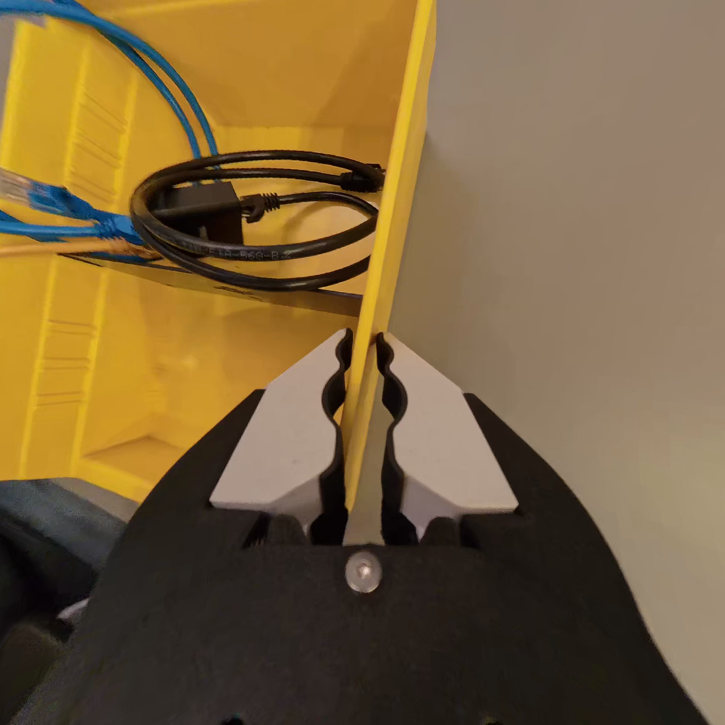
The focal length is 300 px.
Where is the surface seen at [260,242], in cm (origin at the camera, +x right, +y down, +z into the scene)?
(-7.7, -9.1, 23.0)

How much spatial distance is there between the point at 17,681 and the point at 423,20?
43.9 cm

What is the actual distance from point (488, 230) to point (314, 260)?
11.9 centimetres

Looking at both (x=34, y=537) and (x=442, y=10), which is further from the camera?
(x=34, y=537)

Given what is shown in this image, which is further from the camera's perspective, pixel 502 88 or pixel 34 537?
pixel 34 537

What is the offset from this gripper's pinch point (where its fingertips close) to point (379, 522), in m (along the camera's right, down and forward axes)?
(0.011, 0.124, 0.054)

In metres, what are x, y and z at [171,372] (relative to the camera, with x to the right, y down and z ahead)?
(-0.157, 0.008, 0.251)

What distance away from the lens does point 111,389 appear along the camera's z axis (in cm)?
22.5

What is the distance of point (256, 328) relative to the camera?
0.762 feet

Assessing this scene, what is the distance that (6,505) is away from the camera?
31.9cm

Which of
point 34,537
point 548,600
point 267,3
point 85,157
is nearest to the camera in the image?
point 548,600

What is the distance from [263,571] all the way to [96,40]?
29.8cm

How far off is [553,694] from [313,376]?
0.272 ft

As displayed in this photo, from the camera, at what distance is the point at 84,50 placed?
7.02 inches

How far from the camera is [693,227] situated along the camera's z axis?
0.546ft

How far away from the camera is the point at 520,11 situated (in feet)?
0.627

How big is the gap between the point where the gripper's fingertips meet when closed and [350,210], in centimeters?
10.9

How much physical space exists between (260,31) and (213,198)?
0.097 m

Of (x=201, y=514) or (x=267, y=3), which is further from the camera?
(x=267, y=3)

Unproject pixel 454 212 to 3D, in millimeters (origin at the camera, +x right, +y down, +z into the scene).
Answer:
(60, -98, 199)

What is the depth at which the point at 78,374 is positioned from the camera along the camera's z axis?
206mm

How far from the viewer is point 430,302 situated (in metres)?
0.202

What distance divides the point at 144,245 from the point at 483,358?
21.2 centimetres

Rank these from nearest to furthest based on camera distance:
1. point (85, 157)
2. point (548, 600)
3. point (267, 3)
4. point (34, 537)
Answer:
point (548, 600), point (267, 3), point (85, 157), point (34, 537)

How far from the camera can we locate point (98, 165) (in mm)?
192

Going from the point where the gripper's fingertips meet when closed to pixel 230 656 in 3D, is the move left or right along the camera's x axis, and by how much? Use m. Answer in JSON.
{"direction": "left", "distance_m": 0.018}

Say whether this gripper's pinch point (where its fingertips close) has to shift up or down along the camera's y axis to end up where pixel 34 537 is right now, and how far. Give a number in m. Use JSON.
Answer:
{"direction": "down", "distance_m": 0.188}
